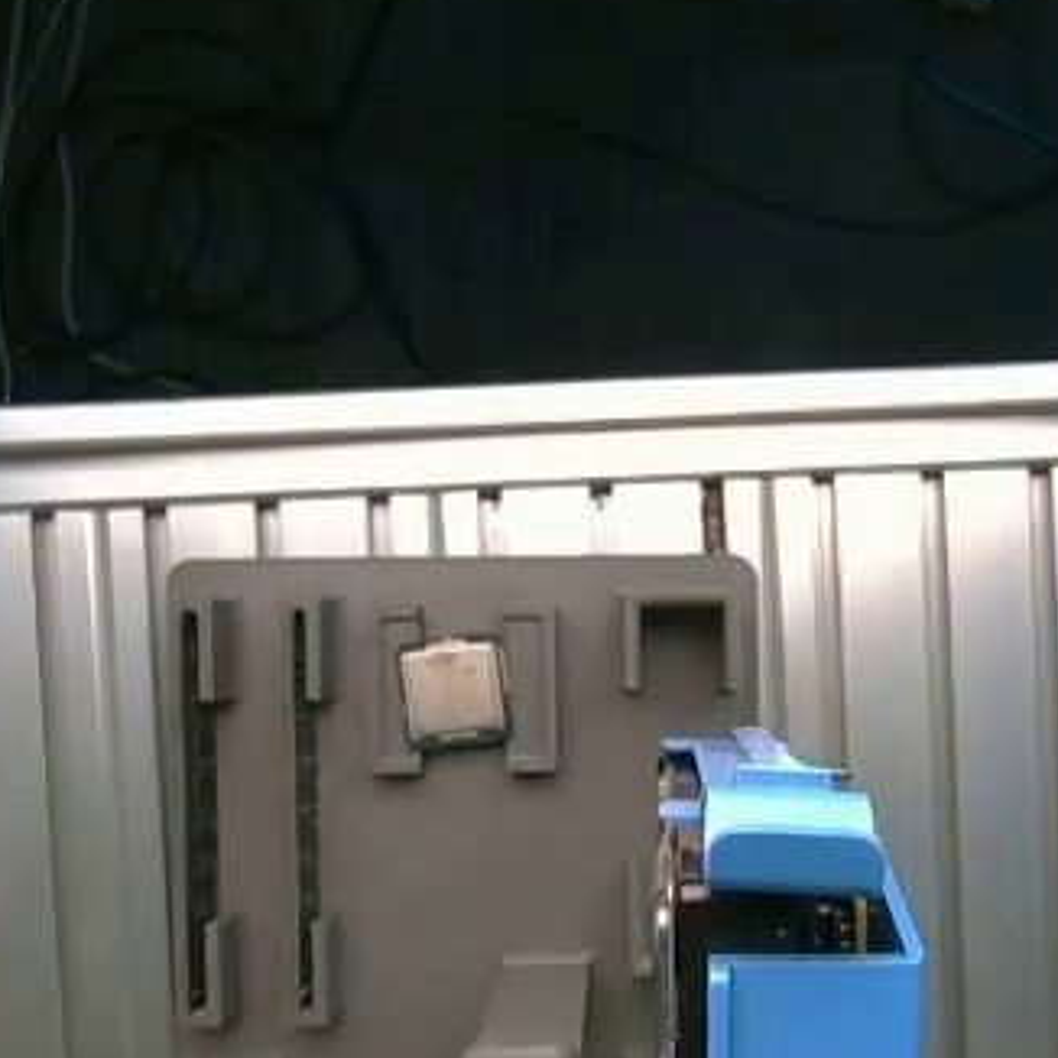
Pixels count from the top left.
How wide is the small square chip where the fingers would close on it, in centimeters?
Probably around 3.4 centimetres.
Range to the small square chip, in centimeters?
Its depth is about 44.1 centimetres.
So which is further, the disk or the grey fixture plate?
Farther: the grey fixture plate
